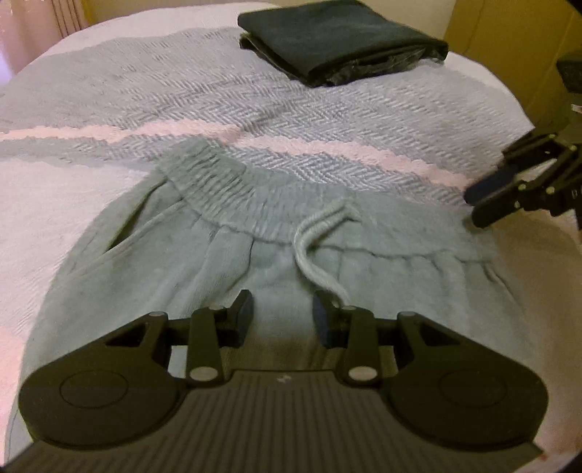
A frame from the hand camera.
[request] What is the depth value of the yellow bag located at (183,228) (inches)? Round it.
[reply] I'd need a view that shows the yellow bag, and this one doesn't.
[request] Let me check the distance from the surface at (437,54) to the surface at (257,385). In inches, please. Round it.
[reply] ~23 inches
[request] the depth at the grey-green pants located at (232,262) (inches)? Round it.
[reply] ~7 inches
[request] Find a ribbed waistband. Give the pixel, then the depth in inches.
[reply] (226,192), 8 inches
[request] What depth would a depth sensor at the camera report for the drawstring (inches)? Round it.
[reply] ~7 inches
